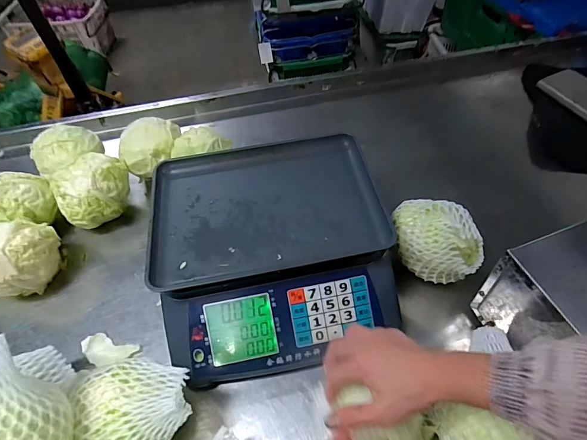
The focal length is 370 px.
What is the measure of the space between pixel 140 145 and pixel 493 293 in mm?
627

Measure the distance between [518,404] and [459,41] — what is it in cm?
134.4

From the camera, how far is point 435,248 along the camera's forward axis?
507mm

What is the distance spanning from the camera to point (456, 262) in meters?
0.487

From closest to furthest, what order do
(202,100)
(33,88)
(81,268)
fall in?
(81,268), (202,100), (33,88)

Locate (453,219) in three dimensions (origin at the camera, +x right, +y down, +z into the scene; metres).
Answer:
(0.222, 0.000, 0.502)

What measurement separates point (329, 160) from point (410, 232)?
173 mm

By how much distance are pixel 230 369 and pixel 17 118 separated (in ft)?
5.643

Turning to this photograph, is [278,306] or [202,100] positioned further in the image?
[202,100]

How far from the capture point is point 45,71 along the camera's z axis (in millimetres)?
1552

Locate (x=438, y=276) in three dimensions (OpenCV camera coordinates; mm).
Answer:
(215, 84, 536)

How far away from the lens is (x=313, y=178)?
58.5 cm

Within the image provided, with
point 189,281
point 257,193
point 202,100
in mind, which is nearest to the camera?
point 189,281

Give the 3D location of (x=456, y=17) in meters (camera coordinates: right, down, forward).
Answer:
(0.580, -0.718, 1.283)

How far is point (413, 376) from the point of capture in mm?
342

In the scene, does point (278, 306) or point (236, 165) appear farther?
point (236, 165)

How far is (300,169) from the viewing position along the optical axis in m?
0.600

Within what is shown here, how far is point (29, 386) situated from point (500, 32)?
1.360m

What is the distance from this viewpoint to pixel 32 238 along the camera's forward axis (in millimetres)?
585

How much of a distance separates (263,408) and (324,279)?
7.58 inches

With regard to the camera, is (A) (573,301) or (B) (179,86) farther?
(B) (179,86)

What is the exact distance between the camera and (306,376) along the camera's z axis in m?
0.514

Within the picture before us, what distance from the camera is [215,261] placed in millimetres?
510
